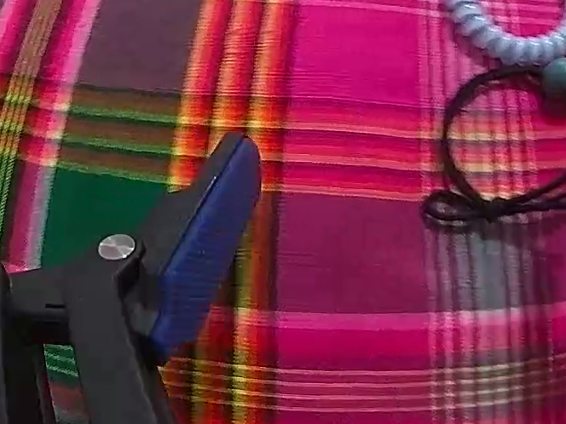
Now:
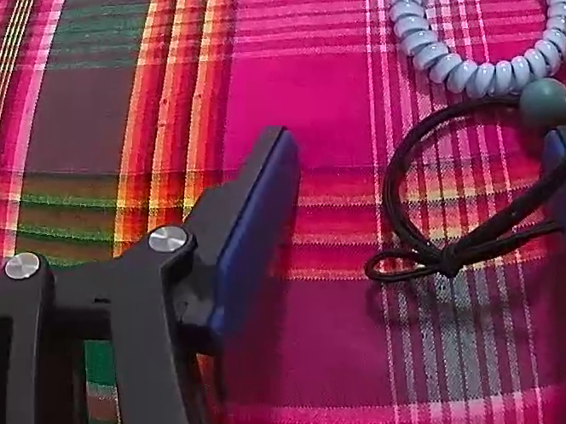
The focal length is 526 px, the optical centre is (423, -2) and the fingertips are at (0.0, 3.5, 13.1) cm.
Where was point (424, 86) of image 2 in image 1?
[465, 49]
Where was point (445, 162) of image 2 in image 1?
[480, 111]
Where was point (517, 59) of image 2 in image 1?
[544, 38]
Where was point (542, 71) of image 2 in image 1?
[563, 51]
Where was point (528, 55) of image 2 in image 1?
[553, 37]
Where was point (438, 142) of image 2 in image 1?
[477, 98]
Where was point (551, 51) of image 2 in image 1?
out of view
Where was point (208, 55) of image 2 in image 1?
out of view
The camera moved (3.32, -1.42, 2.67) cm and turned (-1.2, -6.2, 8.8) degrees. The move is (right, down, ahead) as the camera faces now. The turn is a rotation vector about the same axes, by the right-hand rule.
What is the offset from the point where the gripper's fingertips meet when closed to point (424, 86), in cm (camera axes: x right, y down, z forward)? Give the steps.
Match in image 1: (465, 49)
Lens distortion: small
Without the rotation = (465, 49) rotated by (1.2, 6.2, -8.8) degrees = (529, 27)
Disparity in x = 529 - 424 = 105 px
Pixels from centre = 529 - 423 = 106 px
Depth = (focal length * move right - pixels from centre * move ahead) / disparity = (526 * 3.32 - 106 * 2.67) / 105 = (1746.32 - 283.02) / 105 = 1463.3 / 105 = 13.9 cm
Right of the camera = (x - centre x) * depth / focal length = (424 - 423) * 13.9 / 526 = 0.0 cm
Down from the camera = (y - centre y) * depth / focal length = (86 - (-2)) * 13.9 / 526 = 2.3 cm
Offset = (right, down, depth) - fingertips = (0.0, 2.3, 13.9) - (0.0, 3.5, 13.1) = (0.0, -1.2, 0.8) cm
Would closing now pinch that exact spot? maybe
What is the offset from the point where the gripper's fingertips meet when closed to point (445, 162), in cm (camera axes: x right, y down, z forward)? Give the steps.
Match in image 1: (480, 111)
Lens distortion: small
Without the rotation = (480, 111) rotated by (1.2, 6.2, -8.8) degrees = (554, 87)
Disparity in x = 554 - 445 = 109 px
Pixels from centre = 554 - 423 = 131 px
Depth = (focal length * move right - pixels from centre * move ahead) / disparity = (526 * 3.32 - 131 * 2.67) / 109 = (1746.32 - 349.77) / 109 = 1396.55 / 109 = 12.8 cm
Right of the camera = (x - centre x) * depth / focal length = (445 - 423) * 12.8 / 526 = 0.5 cm
Down from the camera = (y - centre y) * depth / focal length = (162 - (-2)) * 12.8 / 526 = 4.0 cm
Offset = (right, down, depth) - fingertips = (0.5, 4.0, 12.8) - (0.0, 3.5, 13.1) = (0.5, 0.5, -0.3) cm
Would closing now pinch that exact spot? yes
